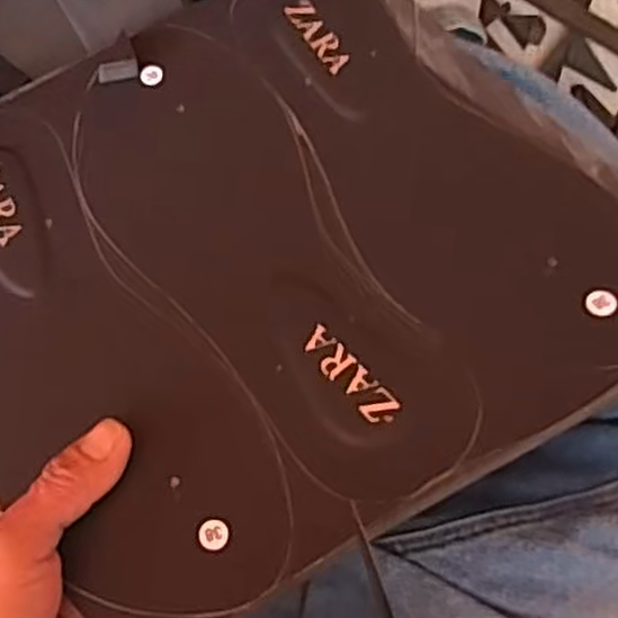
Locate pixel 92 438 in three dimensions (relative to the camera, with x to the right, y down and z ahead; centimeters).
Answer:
(-8.1, 4.8, 29.6)

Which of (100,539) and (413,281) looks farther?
(413,281)

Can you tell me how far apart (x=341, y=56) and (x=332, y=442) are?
18.6 centimetres

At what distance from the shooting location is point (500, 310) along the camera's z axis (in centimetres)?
33.3

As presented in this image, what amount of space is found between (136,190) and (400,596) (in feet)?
0.741

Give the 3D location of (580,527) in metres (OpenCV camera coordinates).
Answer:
(0.118, 0.097, 0.388)

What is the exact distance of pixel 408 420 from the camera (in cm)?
31.1

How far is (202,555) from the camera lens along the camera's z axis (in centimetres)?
28.7

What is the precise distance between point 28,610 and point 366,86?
265 millimetres

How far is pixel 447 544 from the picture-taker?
404 millimetres

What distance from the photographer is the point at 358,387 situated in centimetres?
31.7

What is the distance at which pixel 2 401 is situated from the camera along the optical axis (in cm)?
31.1

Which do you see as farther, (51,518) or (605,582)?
(605,582)

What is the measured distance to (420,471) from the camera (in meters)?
0.302

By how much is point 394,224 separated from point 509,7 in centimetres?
22.2

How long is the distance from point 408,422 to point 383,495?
0.029 meters

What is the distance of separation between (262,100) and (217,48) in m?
0.037

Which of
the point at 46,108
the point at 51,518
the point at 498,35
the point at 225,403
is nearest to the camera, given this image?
the point at 51,518

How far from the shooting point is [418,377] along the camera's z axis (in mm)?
318

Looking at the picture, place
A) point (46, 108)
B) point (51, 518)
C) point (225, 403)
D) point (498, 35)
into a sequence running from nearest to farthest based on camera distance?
point (51, 518)
point (225, 403)
point (46, 108)
point (498, 35)

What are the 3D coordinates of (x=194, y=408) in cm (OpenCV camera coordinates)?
(-4.5, 3.8, 31.4)

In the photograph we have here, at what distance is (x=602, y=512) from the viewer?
395 millimetres
